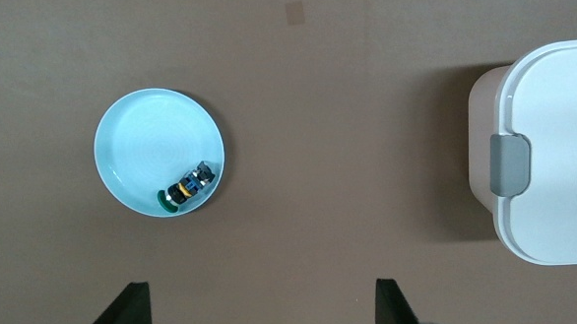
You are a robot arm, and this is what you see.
**Question:** Horizontally speaking, is the light blue plate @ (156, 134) right of the tool tip? True or false?
**Answer:** false

**Question:** In the approach direction, what's the distance between the fingertips and the light blue plate in cm? Reply in plain English.
**Answer:** Along the gripper's pointing direction, the light blue plate lies ahead of the fingertips by 38.7 cm.

